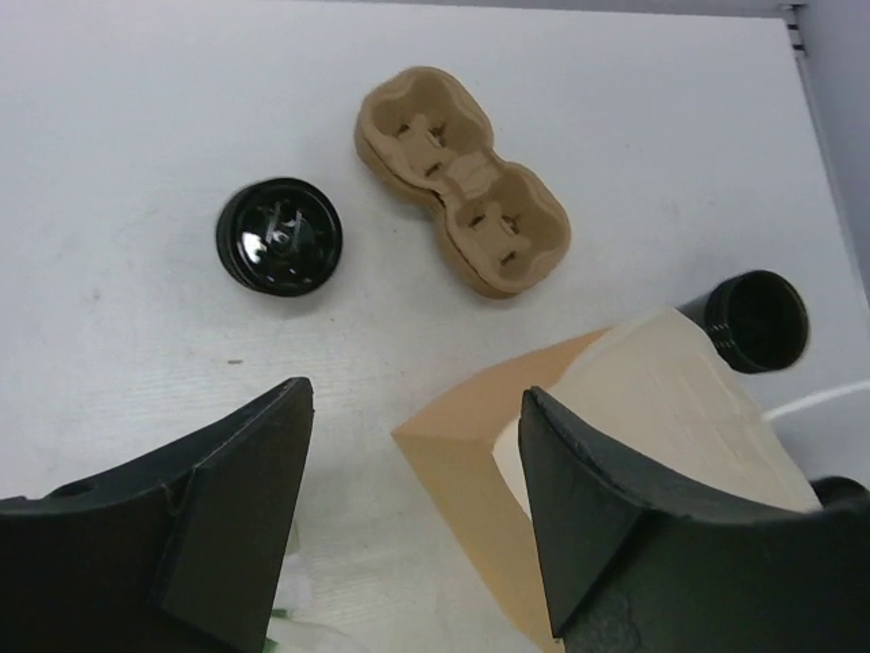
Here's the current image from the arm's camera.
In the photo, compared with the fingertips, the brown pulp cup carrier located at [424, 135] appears higher.
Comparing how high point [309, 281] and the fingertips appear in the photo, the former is higher.
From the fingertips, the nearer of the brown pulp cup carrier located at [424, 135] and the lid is the lid.
